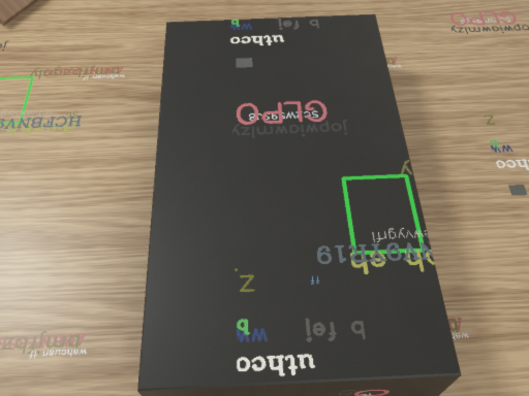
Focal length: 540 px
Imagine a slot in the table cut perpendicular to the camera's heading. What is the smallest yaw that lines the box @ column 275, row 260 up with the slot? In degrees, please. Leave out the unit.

87

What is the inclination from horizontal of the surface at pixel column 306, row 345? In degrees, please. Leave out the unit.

0

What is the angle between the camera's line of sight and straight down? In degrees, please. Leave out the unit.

33

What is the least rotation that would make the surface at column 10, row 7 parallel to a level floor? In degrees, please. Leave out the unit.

39

